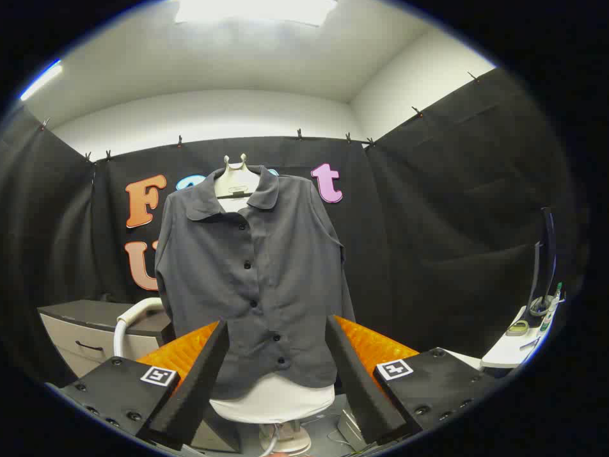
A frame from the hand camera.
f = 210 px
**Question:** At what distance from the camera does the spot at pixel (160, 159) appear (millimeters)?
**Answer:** Along the camera's viewing axis, the spot at pixel (160, 159) is 1018 mm out.

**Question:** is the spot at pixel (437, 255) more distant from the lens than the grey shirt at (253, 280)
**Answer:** Yes

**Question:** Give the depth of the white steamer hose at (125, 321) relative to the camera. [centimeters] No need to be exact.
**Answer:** The range from the camera to the white steamer hose at (125, 321) is 31 cm.

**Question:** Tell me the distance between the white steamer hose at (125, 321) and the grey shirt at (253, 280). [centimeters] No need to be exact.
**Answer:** From the white steamer hose at (125, 321) to the grey shirt at (253, 280) it is 37 cm.

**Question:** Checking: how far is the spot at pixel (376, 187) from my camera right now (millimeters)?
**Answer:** The spot at pixel (376, 187) appears at a camera distance of 1251 mm.

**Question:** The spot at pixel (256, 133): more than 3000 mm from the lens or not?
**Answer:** No

